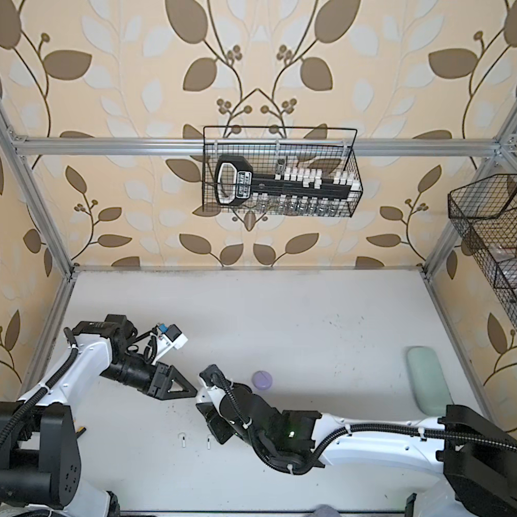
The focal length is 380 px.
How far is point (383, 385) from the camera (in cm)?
96.4
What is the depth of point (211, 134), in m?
0.918
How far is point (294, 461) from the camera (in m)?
0.571
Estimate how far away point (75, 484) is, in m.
0.490
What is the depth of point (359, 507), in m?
0.791
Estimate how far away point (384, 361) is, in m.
1.005
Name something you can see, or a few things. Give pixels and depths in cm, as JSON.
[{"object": "black socket holder rail", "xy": [236, 181], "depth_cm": 84.5}]
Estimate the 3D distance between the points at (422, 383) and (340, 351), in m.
0.208
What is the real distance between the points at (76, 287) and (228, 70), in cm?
75.4
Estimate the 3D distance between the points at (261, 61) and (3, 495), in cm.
88.9
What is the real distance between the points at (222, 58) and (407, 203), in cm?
63.3
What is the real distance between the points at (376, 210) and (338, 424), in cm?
74.9
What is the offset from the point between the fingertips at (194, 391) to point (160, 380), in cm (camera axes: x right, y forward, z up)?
-5.8, -6.9, 3.6
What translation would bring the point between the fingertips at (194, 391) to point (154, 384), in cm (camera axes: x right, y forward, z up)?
-6.7, -7.5, 2.9
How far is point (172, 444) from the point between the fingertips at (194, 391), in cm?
18.4
